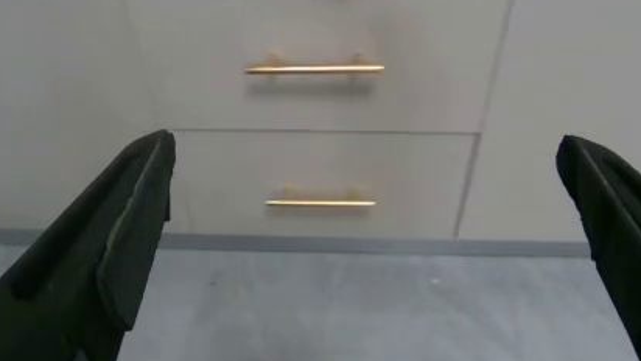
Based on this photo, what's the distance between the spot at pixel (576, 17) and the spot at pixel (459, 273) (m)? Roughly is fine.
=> 0.42 meters
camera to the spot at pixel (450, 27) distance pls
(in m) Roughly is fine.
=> 0.53 meters
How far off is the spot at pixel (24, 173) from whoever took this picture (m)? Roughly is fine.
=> 0.74 meters
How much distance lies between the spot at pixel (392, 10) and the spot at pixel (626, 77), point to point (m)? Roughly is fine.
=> 0.28 meters
